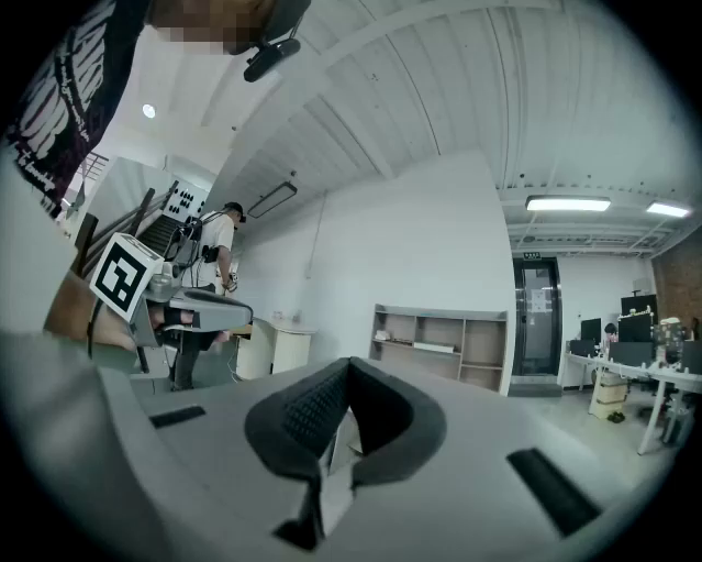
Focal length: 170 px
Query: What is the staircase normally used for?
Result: Walking between floors
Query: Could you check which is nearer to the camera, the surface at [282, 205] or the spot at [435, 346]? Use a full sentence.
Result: Out of the surface at [282, 205] and the spot at [435, 346], closest to the camera is the spot at [435, 346].
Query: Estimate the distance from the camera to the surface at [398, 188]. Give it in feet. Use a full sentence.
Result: The camera sees the surface at [398, 188] at a depth of 5.1 ft.
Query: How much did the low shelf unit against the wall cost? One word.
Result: Unknown
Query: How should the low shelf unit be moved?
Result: Take off any loose items first, then have two people lift it from the base.
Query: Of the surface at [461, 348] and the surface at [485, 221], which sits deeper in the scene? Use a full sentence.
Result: Of the two, the surface at [461, 348] and the surface at [485, 221], the farther is the surface at [485, 221].
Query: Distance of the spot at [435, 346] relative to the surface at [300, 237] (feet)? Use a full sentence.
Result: From the surface at [300, 237] to the spot at [435, 346] it is 7.0 ft.
